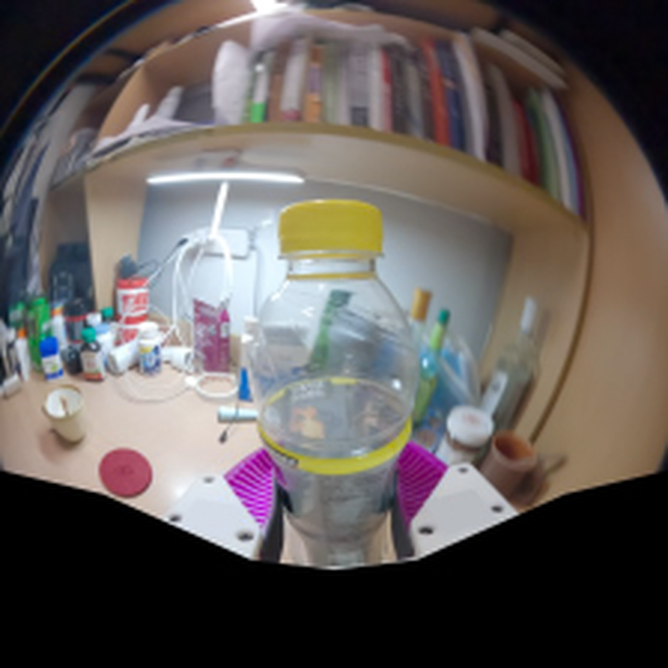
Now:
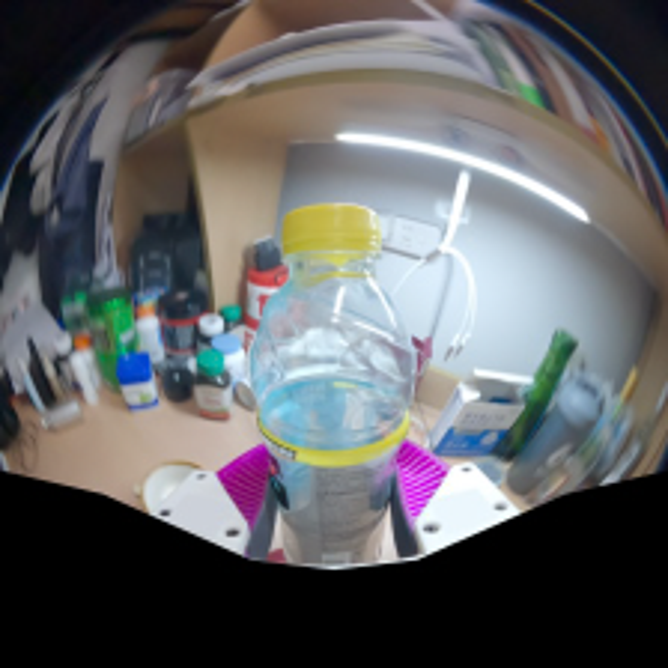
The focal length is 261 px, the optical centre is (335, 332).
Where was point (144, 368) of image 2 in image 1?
[54, 344]
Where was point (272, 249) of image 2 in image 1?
[131, 261]
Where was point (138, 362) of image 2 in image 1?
[51, 341]
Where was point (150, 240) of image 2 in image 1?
[61, 263]
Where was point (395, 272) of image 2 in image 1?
[218, 271]
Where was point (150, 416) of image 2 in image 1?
[58, 382]
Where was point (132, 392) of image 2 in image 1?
[47, 362]
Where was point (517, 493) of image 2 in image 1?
hidden
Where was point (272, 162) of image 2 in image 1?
[135, 199]
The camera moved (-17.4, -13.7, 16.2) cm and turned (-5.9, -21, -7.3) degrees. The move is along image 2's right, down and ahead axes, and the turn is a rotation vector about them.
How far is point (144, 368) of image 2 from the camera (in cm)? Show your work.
Match in image 1: (54, 344)
Lens distortion: too large to triangulate
Depth ≈ 32.0 cm
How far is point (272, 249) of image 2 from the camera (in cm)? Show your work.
Match in image 1: (131, 261)
Lens distortion: too large to triangulate
Depth ≈ 45.8 cm
